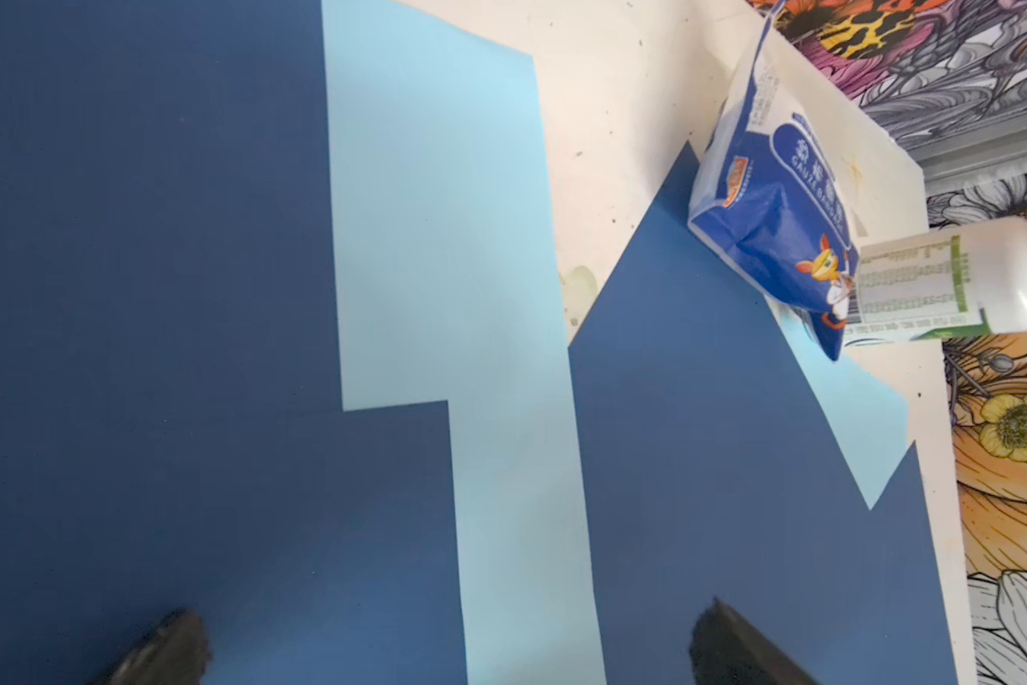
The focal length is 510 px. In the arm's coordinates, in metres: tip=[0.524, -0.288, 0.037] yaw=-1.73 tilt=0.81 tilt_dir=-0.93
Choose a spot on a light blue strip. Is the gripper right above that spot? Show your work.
Light blue strip: at (453, 264)
Spot straight below the gripper: (379, 590)
Gap right in the image ≈ 0.023 m
Gap up in the image ≈ 0.077 m
Image right, in the arm's axes = (cos(yaw), sin(yaw)) = (cos(-1.73), sin(-1.73)) = (-0.159, -0.987)
Image up, in the arm's axes = (-sin(yaw), cos(yaw)) = (0.987, -0.159)
Move = gap right × image right + gap up × image up = 0.023 × (-0.159, -0.987) + 0.077 × (0.987, -0.159) = (0.072, -0.035) m
New position = tip + move = (0.524, -0.288) + (0.072, -0.035) = (0.596, -0.323) m
Length of the move = √(0.072² + (-0.035)²) = 0.080 m
Lined up (within 0.02 m)? 0.080 ≥ 0.02, so no
